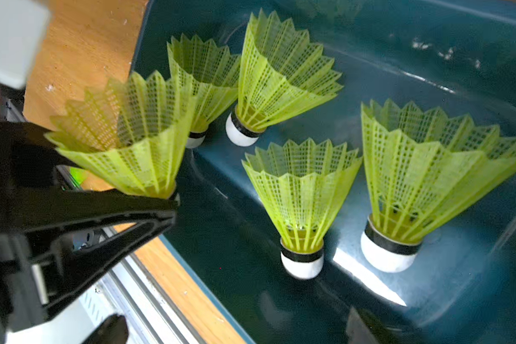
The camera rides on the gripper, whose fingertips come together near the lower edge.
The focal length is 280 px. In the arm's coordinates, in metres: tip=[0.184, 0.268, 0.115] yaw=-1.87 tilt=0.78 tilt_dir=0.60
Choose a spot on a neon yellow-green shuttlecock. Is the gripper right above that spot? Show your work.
Neon yellow-green shuttlecock: at (133, 111)
Where the gripper would land: (322, 260)
Gap right in the picture ≈ -0.081 m
Gap up in the picture ≈ 0.079 m
Picture right, in the arm's axes = (cos(yaw), sin(yaw)) = (cos(-1.87), sin(-1.87)) = (-0.295, -0.956)
Picture up, in the arm's axes = (-sin(yaw), cos(yaw)) = (0.956, -0.295)
Move = gap right × picture right + gap up × picture up = -0.081 × (-0.295, -0.956) + 0.079 × (0.956, -0.295) = (0.099, 0.054) m
New position = tip + move = (0.184, 0.268) + (0.099, 0.054) = (0.283, 0.322) m
Distance to move = √(0.099² + 0.054²) = 0.113 m
Lined up (within 0.02 m)? 0.113 ≥ 0.02, so no
